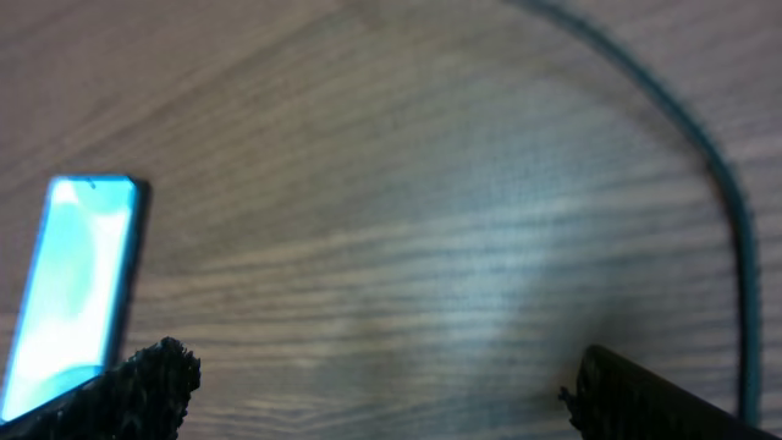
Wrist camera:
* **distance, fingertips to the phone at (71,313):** 21.4 centimeters
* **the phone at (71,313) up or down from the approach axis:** down
